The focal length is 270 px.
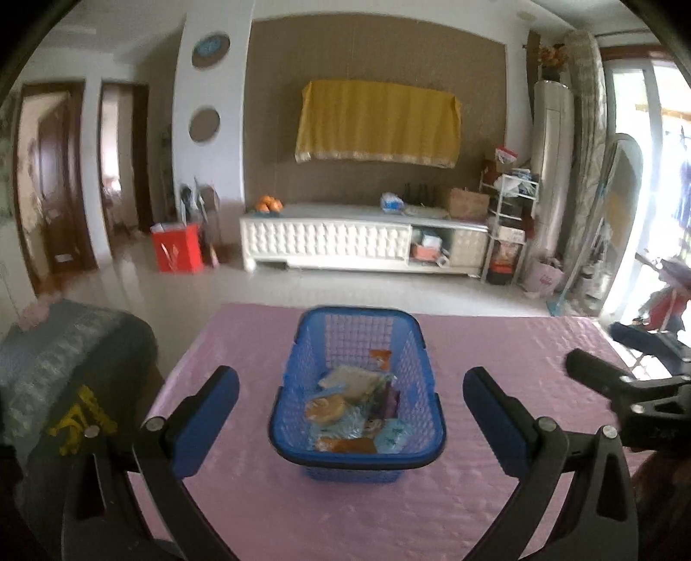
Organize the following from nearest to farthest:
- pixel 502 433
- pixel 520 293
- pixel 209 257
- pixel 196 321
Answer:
pixel 502 433 < pixel 196 321 < pixel 520 293 < pixel 209 257

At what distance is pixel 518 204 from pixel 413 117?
921 mm

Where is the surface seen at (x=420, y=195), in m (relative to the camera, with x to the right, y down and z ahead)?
(0.507, -0.664, 1.753)

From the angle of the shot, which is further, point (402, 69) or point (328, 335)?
point (402, 69)

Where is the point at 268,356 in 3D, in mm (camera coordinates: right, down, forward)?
(-149, 126, 469)

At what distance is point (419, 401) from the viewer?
0.966 feet

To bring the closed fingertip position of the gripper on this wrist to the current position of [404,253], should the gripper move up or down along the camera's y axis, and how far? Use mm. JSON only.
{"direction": "up", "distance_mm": 266}

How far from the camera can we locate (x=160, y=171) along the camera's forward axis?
7.280 ft

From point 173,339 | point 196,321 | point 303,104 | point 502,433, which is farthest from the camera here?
point 303,104

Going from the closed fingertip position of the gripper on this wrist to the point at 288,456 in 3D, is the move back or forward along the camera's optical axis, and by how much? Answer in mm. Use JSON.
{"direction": "forward", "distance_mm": 66}

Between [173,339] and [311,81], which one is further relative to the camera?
[311,81]

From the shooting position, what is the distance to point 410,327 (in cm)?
38.5

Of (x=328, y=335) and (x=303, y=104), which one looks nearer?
(x=328, y=335)

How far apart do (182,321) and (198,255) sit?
66.8 cm

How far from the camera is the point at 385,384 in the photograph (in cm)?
34.7

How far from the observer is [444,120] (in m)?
1.464

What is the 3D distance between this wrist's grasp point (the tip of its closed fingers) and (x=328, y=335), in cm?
30.0

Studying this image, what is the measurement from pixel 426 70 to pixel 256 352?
2.013 meters

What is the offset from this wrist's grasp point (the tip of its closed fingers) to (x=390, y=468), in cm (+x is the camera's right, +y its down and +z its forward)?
(3.6, 12.2, 6.1)

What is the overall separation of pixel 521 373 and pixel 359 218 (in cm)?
133.0

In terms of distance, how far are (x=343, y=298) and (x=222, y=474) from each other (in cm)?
125.4

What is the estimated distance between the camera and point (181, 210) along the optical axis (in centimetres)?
168.4

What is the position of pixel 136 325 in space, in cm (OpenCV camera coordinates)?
(-58.8, 9.9, 55.7)

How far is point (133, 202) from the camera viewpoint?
2.380 metres

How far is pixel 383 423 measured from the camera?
0.316 meters

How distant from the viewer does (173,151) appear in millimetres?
1552

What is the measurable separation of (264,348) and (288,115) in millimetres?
1721
